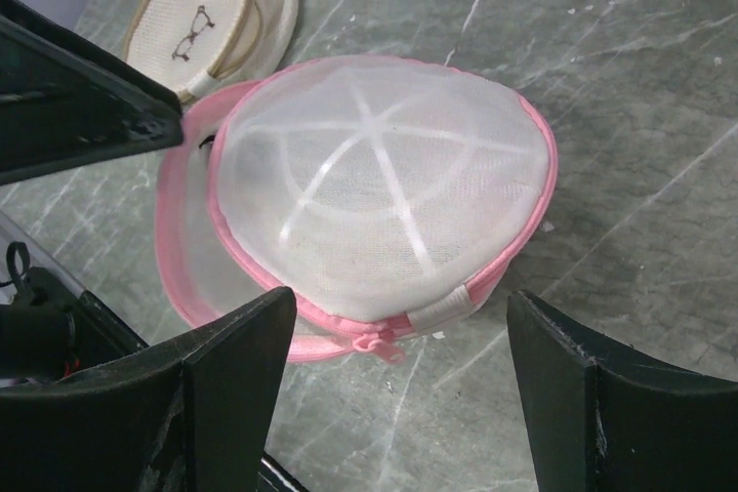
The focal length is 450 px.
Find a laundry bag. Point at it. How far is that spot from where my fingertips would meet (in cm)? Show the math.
Where the fingertips would meet: pixel (400, 299), depth ≈ 14.9 cm
Laundry bag: pixel (357, 187), depth ≈ 18.1 cm
Ahead = object depth - fingertip depth = 18.1 - 14.9 = 3.2 cm
Right of the fingertips ≈ -1.9 cm
Down from the fingertips ≈ -4.2 cm
Distance = √(ahead² + right² + down²) = √(3.2² + (-1.9)² + (-4.2)²) = 5.6 cm
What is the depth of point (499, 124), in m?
0.19
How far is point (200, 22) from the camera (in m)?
0.40
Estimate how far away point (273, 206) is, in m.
0.19
